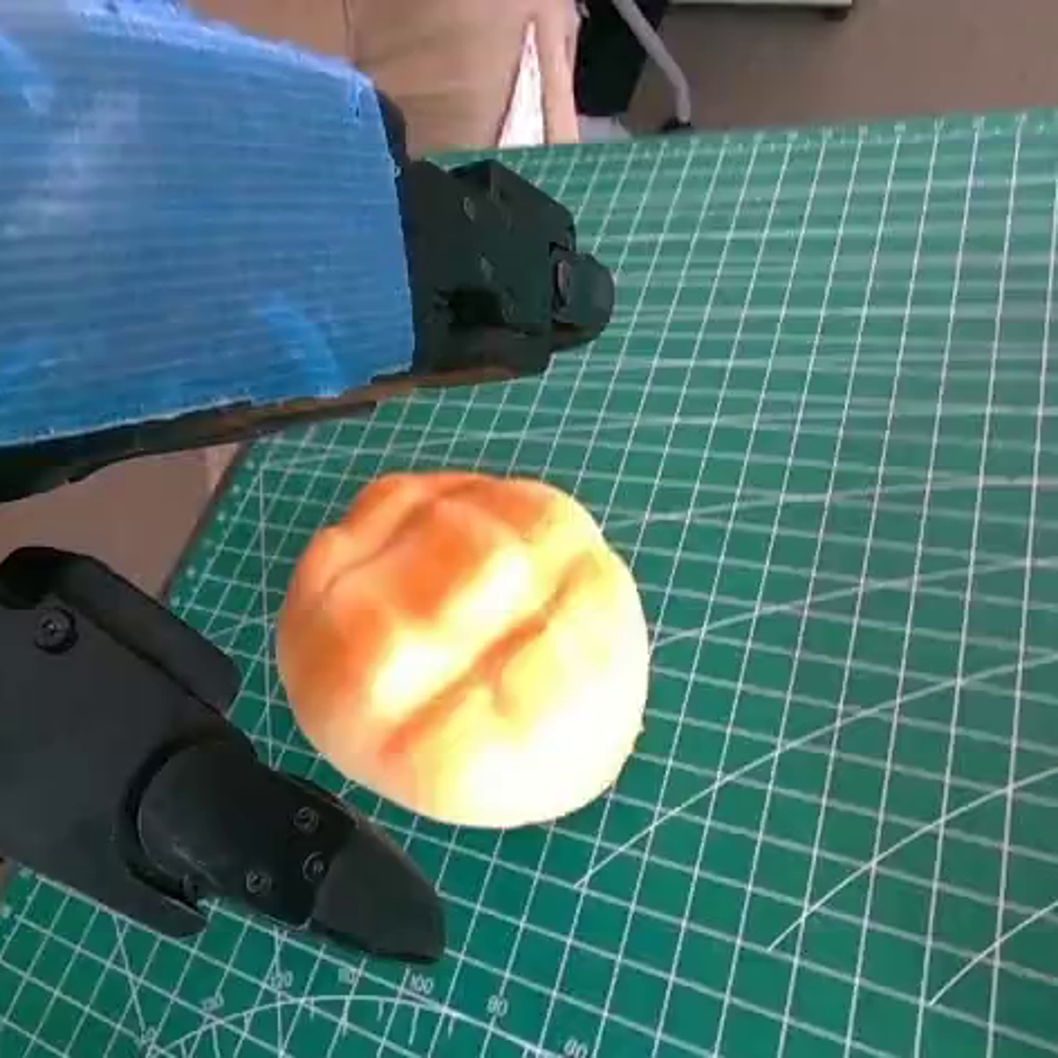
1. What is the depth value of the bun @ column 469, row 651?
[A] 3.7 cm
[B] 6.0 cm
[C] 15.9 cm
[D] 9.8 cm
C
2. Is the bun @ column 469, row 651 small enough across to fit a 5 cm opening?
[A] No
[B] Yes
A
